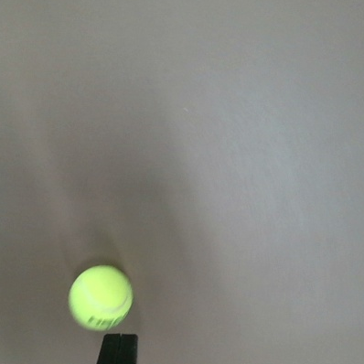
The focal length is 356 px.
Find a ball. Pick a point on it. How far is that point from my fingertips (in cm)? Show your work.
Where the fingertips would meet: pixel (119, 354), depth ≈ 16.4 cm
Ball: pixel (100, 298), depth ≈ 34.3 cm
Ahead = object depth − fingertip depth = 34.3 − 16.4 = 17.9 cm
Right of the fingertips ≈ -3.0 cm
Down from the fingertips ≈ 1.3 cm
Straight-line distance = √(ahead² + right² + down²) = √(17.9² + (-3.0)² + 1.3²) = 18.2 cm
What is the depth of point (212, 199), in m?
0.373
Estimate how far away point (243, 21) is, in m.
0.343
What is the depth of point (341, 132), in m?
0.342
